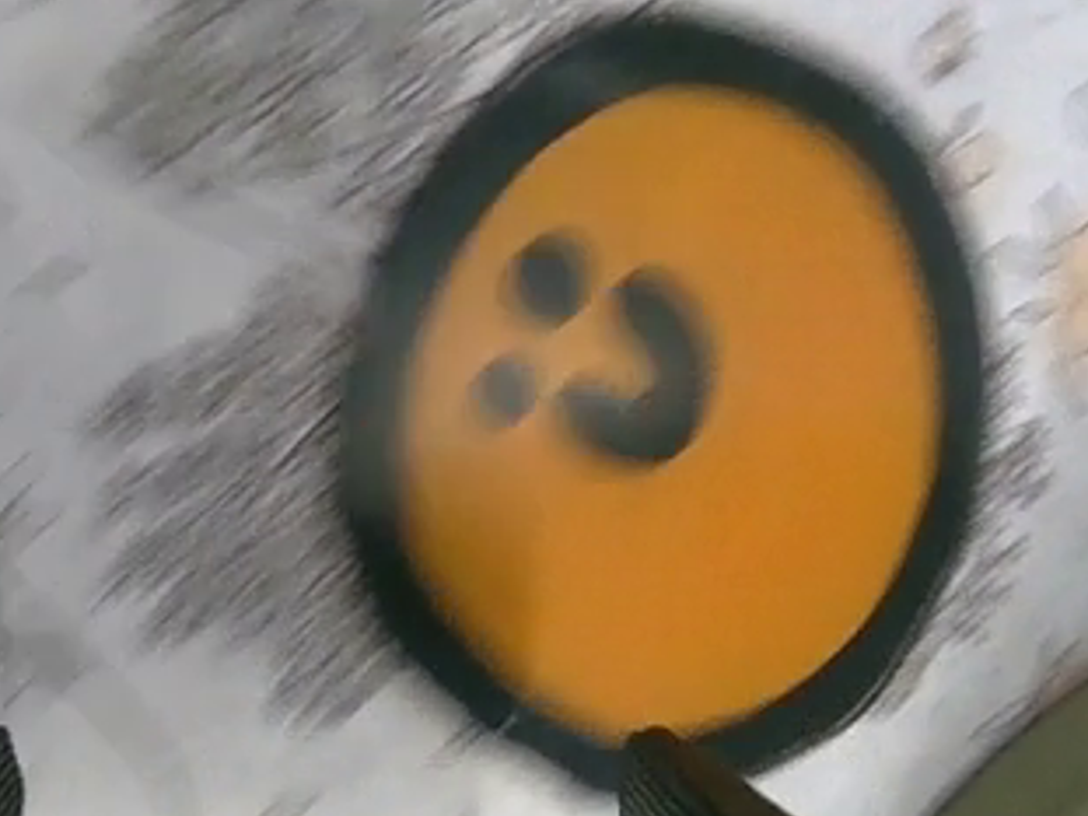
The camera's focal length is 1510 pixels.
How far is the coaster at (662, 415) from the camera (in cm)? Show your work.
Real span ≈ 8.2 cm
Edge pixels: (498, 729), (839, 78)
Apparent span = √((839 − 498)² + (729 − 78)²) = 735 px
Distance from the camera = focal length × real span / apparent span = 1510 × 8.2 / 735 = 16.8 cm
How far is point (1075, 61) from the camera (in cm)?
17.3
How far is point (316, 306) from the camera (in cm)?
15.2
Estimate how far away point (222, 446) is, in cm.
15.4
